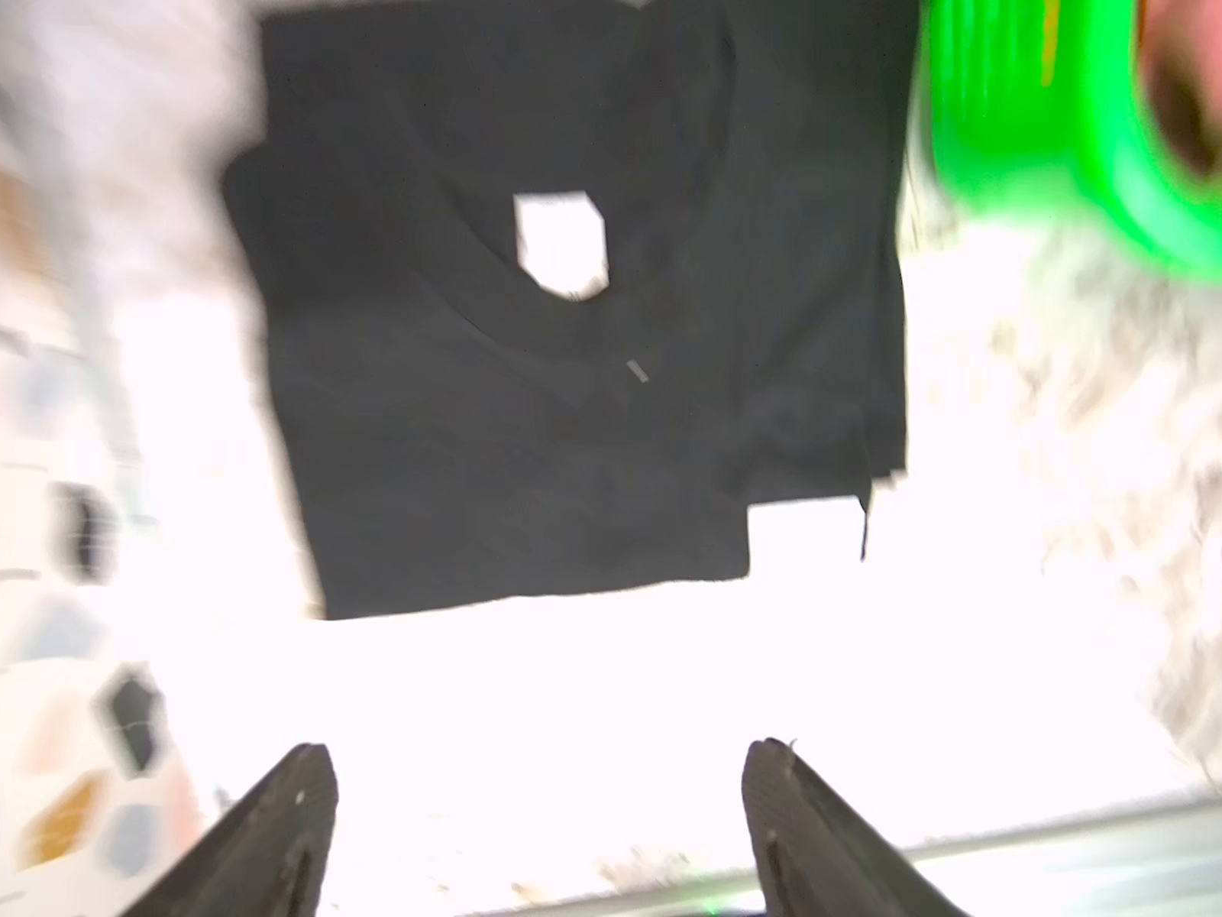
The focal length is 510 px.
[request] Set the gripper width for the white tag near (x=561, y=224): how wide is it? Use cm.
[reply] It measures about 3.9 centimeters.
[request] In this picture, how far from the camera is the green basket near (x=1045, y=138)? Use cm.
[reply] 16.1 centimeters.
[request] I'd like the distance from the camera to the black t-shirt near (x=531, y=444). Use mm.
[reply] About 239 millimeters from the camera.
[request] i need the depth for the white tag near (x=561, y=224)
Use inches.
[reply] Its depth is about 8.7 inches.
